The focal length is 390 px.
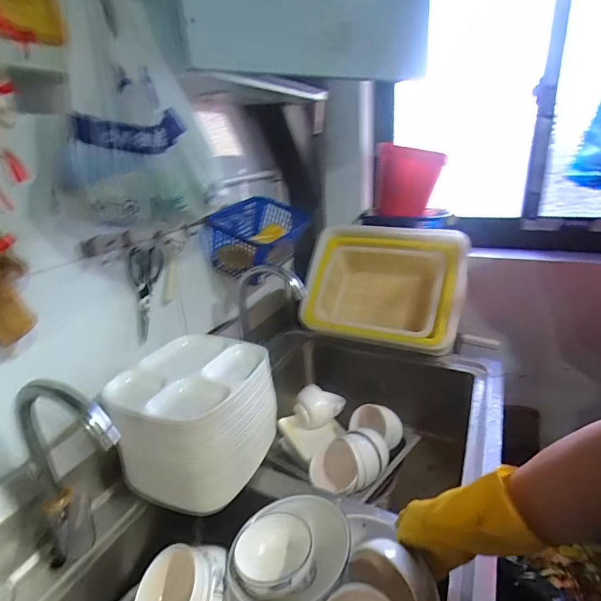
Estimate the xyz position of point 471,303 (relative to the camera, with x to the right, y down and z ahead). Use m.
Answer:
(0.530, 0.010, 1.197)

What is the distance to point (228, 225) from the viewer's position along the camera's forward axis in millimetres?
1009

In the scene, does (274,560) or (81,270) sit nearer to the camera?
(274,560)

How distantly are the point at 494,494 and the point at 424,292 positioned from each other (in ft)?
2.529

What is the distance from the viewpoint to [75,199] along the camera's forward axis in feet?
1.834

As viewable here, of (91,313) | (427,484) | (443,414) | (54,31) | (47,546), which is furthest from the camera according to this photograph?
(443,414)

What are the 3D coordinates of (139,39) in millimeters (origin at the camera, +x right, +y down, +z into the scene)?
(-227, -367, 543)

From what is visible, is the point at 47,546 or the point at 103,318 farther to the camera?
the point at 103,318

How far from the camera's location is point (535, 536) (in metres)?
0.422

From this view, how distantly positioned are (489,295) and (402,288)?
27.2 centimetres

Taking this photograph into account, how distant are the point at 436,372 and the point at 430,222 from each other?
43.9 centimetres

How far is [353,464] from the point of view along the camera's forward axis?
2.657ft

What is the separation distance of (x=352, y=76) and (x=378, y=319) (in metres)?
0.675

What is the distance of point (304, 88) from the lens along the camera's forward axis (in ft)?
3.086

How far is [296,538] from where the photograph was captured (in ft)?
1.956

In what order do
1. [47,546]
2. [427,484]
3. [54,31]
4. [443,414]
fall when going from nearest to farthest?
[54,31], [47,546], [427,484], [443,414]

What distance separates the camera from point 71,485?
68.6 cm

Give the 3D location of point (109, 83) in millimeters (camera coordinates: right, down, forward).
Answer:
(-272, -309, 550)

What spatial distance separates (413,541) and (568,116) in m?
1.092

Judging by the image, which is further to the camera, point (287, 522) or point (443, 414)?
point (443, 414)

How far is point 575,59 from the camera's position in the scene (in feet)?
3.178

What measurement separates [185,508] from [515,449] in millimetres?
913

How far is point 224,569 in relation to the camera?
21.44 inches
